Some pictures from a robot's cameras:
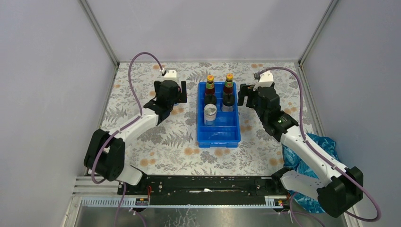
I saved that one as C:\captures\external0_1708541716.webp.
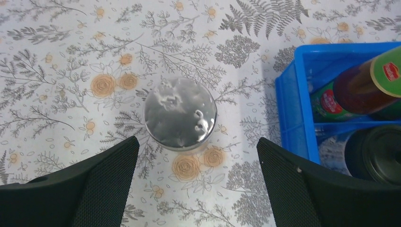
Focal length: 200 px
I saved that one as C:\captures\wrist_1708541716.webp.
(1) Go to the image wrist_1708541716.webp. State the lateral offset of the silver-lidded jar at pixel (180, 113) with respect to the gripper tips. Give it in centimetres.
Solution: left by 1.4
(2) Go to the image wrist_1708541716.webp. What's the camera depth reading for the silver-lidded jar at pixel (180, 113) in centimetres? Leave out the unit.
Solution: 15.3
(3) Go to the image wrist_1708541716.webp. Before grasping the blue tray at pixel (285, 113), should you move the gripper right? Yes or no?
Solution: yes
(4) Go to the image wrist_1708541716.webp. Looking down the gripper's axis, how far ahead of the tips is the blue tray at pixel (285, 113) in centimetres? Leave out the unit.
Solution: 10.1
